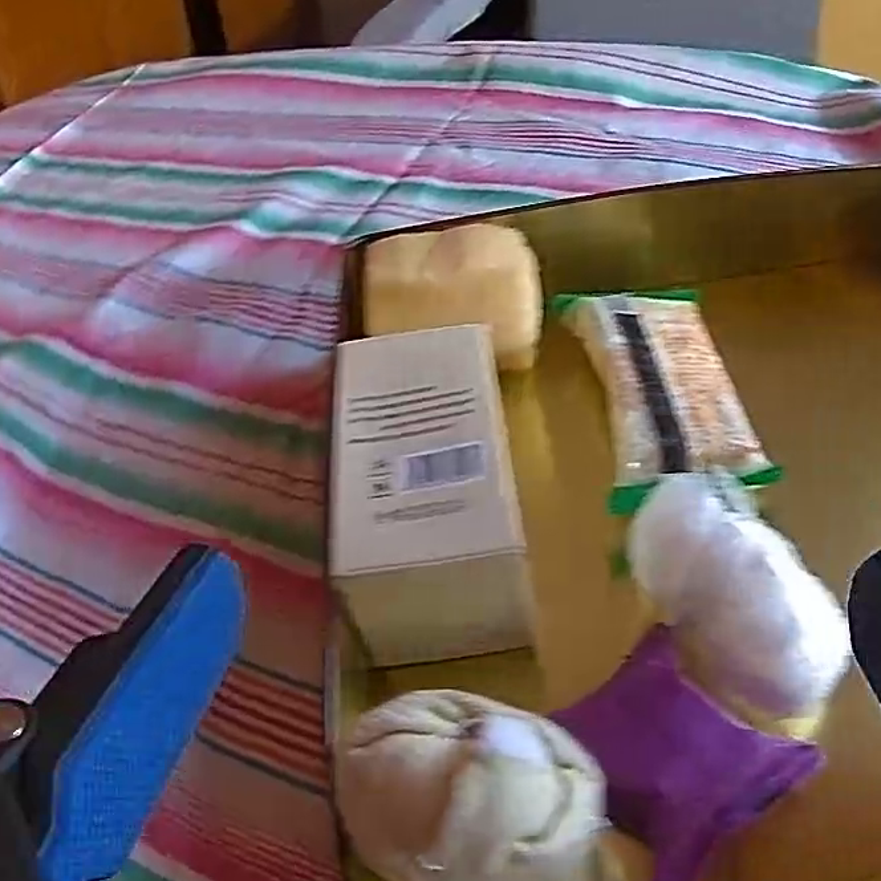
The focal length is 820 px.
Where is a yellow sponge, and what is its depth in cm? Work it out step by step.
Location: (451, 283)
Edges: (358, 297), (543, 297)
Span in pixels = 543 − 358 = 185 px
Physical span ≈ 6.9 cm
Depth = focal length × physical span / span in pixels = 820 × 6.9 / 185 = 30.6 cm
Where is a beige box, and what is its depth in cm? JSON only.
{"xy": [425, 495], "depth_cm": 22.0}
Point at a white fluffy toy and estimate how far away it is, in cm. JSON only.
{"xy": [737, 588], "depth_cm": 20.4}
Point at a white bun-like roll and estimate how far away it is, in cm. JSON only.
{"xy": [471, 800], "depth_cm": 12.9}
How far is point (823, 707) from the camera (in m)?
0.21
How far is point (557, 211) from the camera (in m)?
0.34
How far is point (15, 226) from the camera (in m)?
0.46
